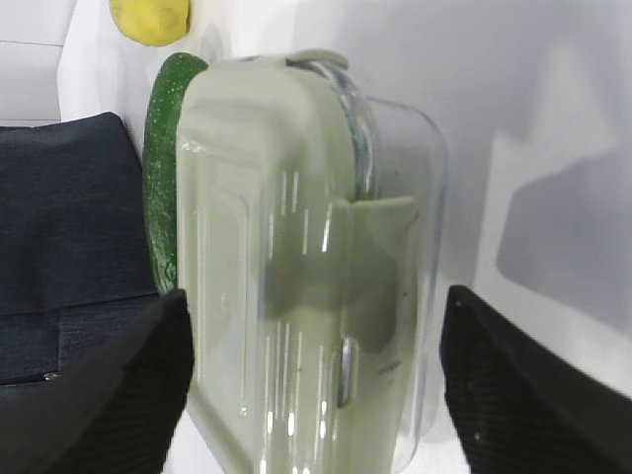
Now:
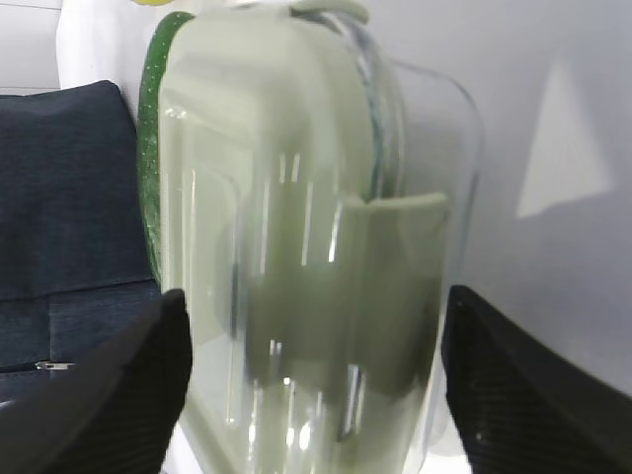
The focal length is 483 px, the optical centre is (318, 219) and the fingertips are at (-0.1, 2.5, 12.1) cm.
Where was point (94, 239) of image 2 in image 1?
[101, 257]
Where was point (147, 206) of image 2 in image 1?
[151, 224]
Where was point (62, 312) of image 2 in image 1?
[71, 325]
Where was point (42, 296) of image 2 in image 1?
[53, 310]
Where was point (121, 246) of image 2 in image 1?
[127, 263]
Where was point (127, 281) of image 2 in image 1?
[132, 296]
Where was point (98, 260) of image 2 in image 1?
[105, 276]
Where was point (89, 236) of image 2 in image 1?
[96, 255]
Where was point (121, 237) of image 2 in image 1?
[126, 255]
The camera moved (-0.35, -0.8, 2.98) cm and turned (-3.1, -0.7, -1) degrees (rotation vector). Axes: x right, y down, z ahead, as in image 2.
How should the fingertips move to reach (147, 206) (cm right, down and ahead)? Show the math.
Same point in image 1: (151, 224)
Lens distortion: small, but the point shifts too little to triangulate reliably
Depth by eye ~ 27.6 cm
Right of the camera = (x - centre x) * depth / focal length = (147 - 318) * 27.6 / 483 = -9.8 cm
Down from the camera = (y - centre y) * depth / focal length = (206 - 219) * 27.6 / 483 = -0.7 cm
Offset = (right, down, depth) - fingertips = (-9.8, -0.7, 27.6) - (-0.1, 2.5, 12.1) = (-9.7, -3.2, 15.5) cm
Would closing now pinch that exact spot? no
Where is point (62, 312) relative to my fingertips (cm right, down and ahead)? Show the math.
Same point in image 1: (71, 325)
Lens distortion: small
Corrected for the turn = (71, 325) rotated by (3.1, 0.7, 1) degrees = (79, 293)
Parallax in y = 293 - 312 = -19 px
Pixels from centre = 293 - 219 = 74 px
Depth = (focal length * move down - pixels from centre * move ahead) / parallax = (483 * (-0.8) - 74 * 2.98) / (-19) = (-386.4 - 220.52) / (-19) = -606.92 / (-19) = 31.9 cm
Right of the camera ~ -16.7 cm
Down from the camera ~ 6.1 cm
Offset = (right, down, depth) - fingertips = (-16.7, 6.1, 31.9) - (-0.1, 2.5, 12.1) = (-16.6, 3.6, 19.8) cm
Would closing now pinch that exact spot? no
